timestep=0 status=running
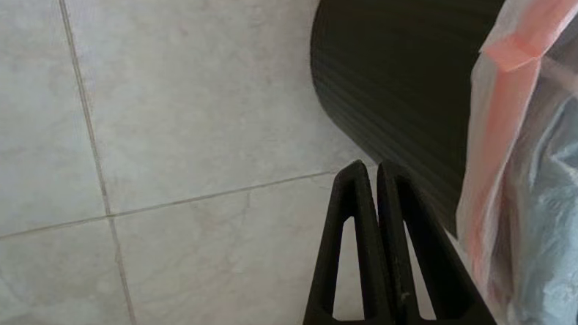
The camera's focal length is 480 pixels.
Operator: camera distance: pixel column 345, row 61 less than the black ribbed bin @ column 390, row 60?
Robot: no
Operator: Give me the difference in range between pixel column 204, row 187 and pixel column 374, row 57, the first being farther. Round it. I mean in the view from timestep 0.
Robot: 0.11 m
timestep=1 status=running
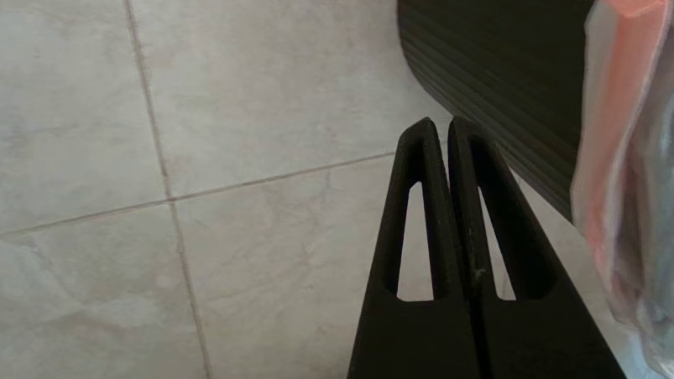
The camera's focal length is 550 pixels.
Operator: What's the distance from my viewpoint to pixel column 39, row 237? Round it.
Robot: 0.38 m
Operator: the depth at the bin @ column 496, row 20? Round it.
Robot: 0.26 m
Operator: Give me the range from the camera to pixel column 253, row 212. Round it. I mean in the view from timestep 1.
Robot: 0.42 m
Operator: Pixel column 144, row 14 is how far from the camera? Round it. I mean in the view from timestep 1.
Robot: 0.33 m
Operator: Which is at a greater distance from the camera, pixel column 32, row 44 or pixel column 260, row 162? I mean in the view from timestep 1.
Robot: pixel column 260, row 162
